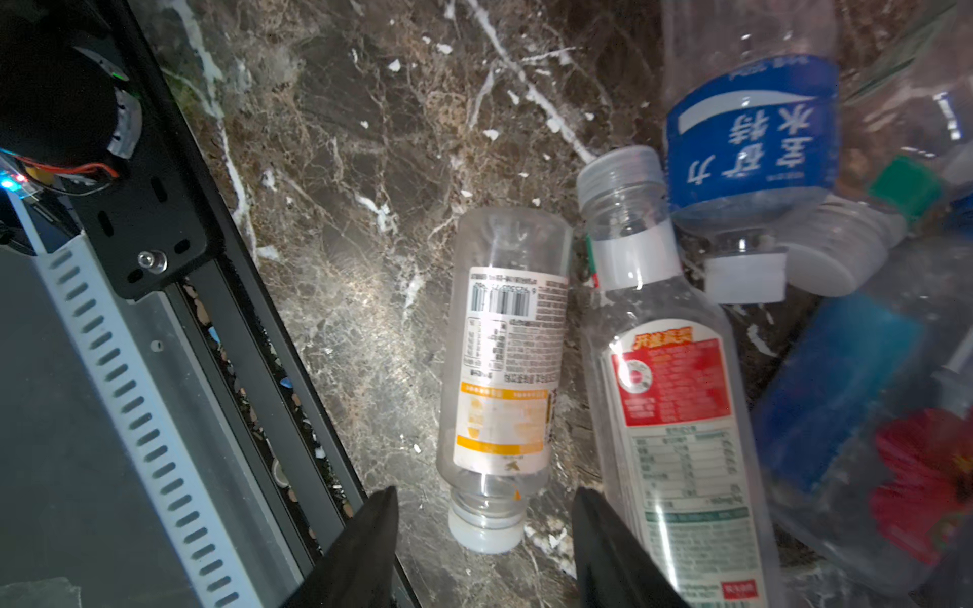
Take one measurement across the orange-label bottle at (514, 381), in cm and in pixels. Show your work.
Actual size ≈ 5.4 cm
Edges: (442, 375), (558, 386)
Size in pixels = √((558 - 442)² + (386 - 375)²) = 117 px
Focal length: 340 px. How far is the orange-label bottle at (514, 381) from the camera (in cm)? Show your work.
Distance from the camera = focal length × actual size / size in pixels = 340 × 5.4 / 117 = 15.7 cm
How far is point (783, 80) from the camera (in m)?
0.128
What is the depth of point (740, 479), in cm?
13.1
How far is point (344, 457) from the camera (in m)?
0.214
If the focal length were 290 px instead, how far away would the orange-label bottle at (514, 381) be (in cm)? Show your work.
Distance from the camera = focal length × actual size / size in pixels = 290 × 5.4 / 117 = 13.4 cm
